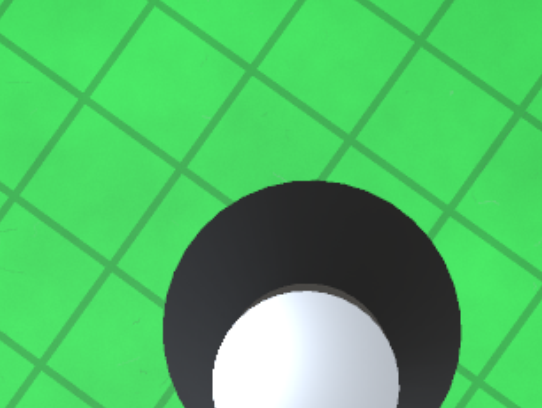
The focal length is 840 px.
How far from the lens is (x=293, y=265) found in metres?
0.164

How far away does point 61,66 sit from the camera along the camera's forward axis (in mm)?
336

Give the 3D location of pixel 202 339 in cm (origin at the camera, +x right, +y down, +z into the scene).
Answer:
(-1.4, 2.8, 17.3)

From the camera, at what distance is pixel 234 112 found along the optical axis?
33.1 cm

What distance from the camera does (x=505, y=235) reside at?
325mm

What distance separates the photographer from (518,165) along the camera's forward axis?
0.324 meters

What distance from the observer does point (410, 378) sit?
16.9 centimetres

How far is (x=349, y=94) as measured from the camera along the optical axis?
32.9 centimetres

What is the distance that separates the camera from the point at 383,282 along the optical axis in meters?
0.167

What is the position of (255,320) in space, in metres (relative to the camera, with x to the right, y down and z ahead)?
(-0.002, 0.019, 0.136)
